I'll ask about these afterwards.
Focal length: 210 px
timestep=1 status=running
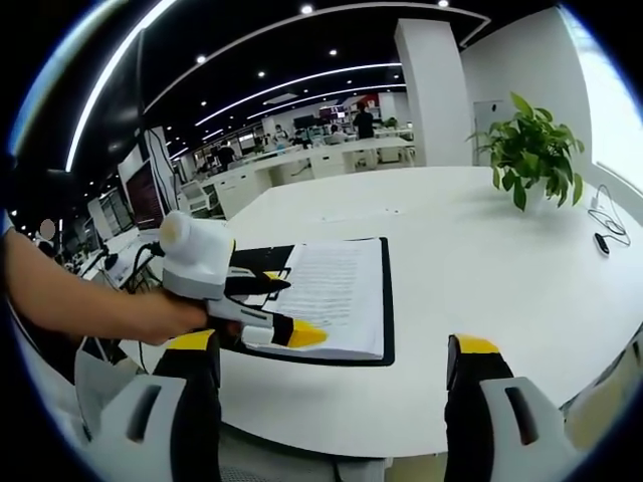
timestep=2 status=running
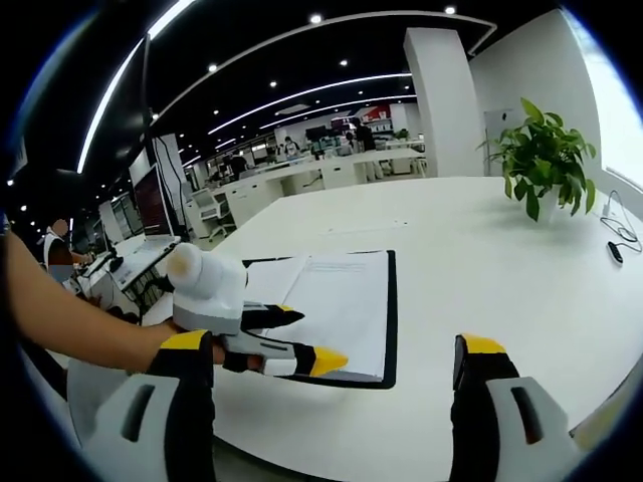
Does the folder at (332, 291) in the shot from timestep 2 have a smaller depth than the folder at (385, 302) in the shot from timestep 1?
no

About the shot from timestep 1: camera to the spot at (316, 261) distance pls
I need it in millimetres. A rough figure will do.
456 millimeters

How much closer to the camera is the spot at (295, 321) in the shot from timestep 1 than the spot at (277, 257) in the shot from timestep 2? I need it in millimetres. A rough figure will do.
350 millimeters

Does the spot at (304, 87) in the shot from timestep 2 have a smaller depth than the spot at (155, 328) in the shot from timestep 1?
no

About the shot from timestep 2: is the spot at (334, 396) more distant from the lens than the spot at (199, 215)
no

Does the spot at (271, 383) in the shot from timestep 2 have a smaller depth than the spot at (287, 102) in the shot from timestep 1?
yes

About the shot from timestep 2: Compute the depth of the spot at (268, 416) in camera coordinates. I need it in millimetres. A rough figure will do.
192 millimeters

